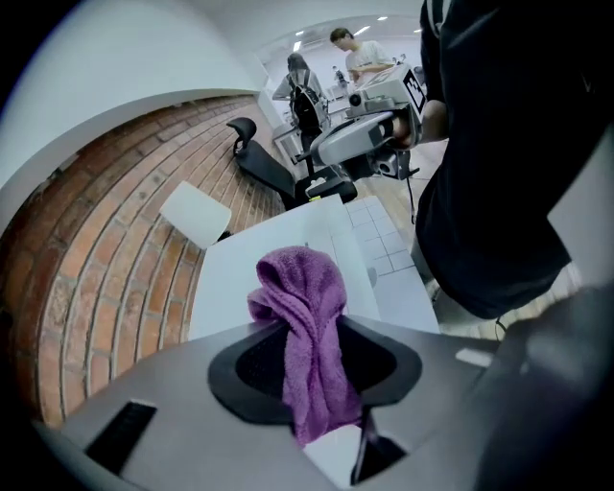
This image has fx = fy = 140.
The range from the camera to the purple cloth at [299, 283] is 96 millimeters.
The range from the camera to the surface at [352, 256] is 150 millimeters.
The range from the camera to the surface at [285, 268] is 94 millimeters.
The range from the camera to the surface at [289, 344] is 80 millimeters.
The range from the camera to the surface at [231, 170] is 756 millimeters.
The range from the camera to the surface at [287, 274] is 94 millimeters.
